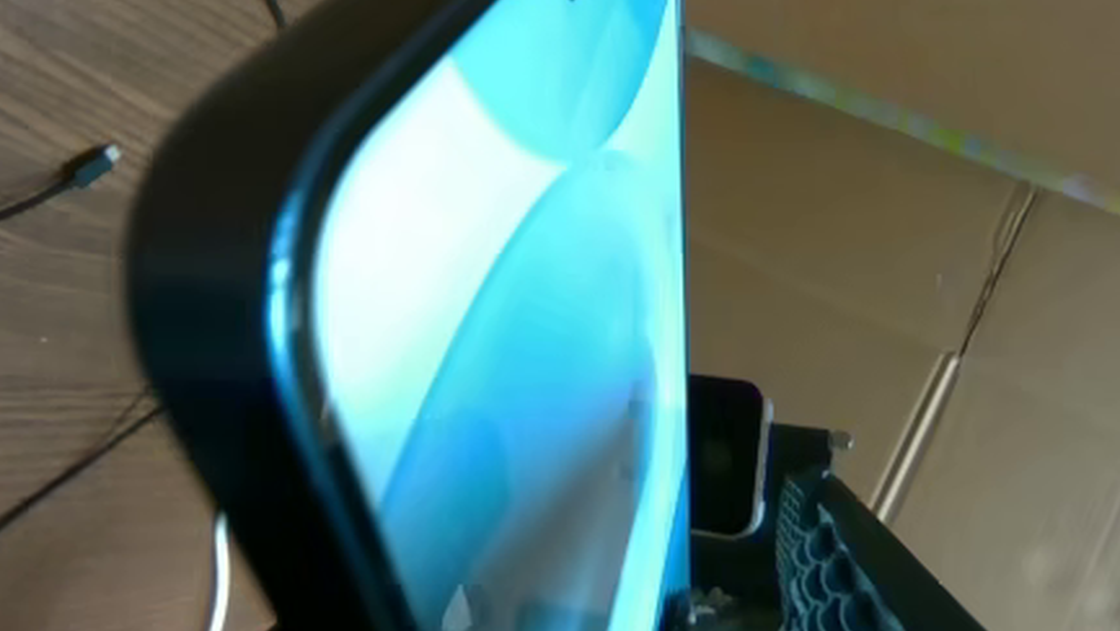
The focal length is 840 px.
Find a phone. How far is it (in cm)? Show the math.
Position in the image: (730, 412)
Edge pixels: (730, 378), (730, 536)
Span in the image = 536 - 378 = 158 px
Real span ≈ 4.1 cm
Depth = focal length * real span / span in the image = 840 * 4.1 / 158 = 21.8 cm
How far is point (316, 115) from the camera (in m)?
0.037
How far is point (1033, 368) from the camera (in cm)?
89.6
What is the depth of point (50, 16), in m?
0.388
